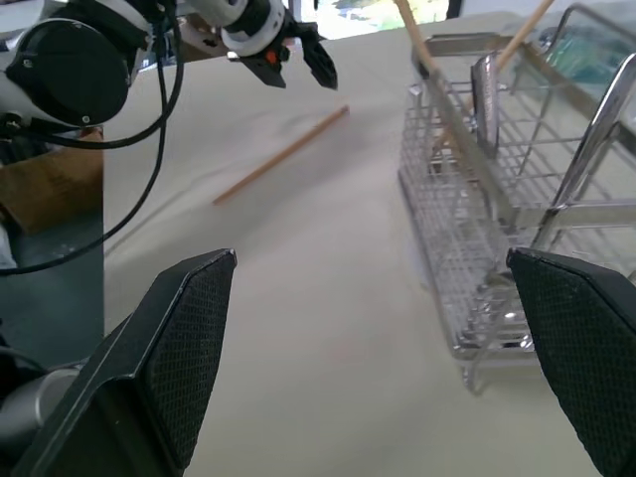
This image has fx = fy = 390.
Not the pixel distance, the real one: how far is the surface at [70, 135] from the surface at [44, 113]? Answer in a sentence.
Between the surface at [70, 135] and the surface at [44, 113], the distance is 37 mm.

Distance, the surface at [104, 22] to the surface at [535, 243]? Answer in a sentence.
Going straight from the surface at [104, 22] to the surface at [535, 243] covers 298 mm.

Okay, the surface at [70, 135] versus the surface at [88, 36]: which one's closer to the camera? Answer in a sentence.
Between the surface at [70, 135] and the surface at [88, 36], the one more in the foreground is the surface at [88, 36].

